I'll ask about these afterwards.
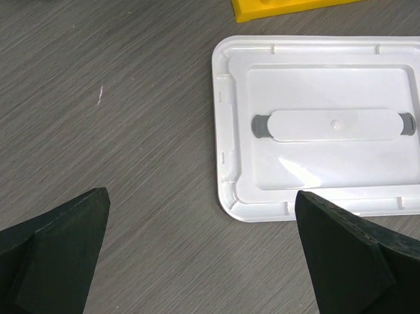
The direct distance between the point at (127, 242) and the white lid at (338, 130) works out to 28 centimetres.
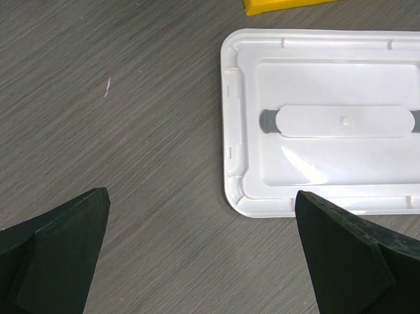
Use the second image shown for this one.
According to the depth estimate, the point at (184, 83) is 38 centimetres from the camera.
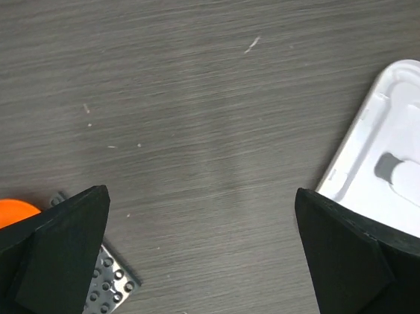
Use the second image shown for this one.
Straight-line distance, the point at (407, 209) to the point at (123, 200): 32 centimetres.
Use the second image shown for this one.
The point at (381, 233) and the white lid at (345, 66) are 35 centimetres apart.
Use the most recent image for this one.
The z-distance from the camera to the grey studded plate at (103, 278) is 32 centimetres.
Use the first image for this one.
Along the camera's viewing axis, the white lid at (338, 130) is 39 centimetres out.
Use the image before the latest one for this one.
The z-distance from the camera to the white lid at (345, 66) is 39 centimetres.
